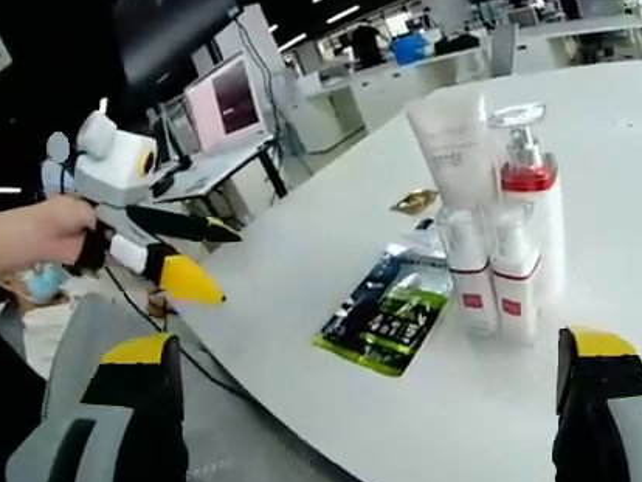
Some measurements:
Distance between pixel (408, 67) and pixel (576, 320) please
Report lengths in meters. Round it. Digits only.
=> 2.76
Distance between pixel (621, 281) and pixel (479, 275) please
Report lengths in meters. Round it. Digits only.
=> 0.15
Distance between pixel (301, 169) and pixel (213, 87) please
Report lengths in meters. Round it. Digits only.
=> 2.89
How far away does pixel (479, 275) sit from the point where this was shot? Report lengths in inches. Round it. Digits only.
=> 8
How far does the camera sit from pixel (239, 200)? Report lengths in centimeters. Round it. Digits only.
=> 225
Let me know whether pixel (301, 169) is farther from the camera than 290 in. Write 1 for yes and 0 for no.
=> 0
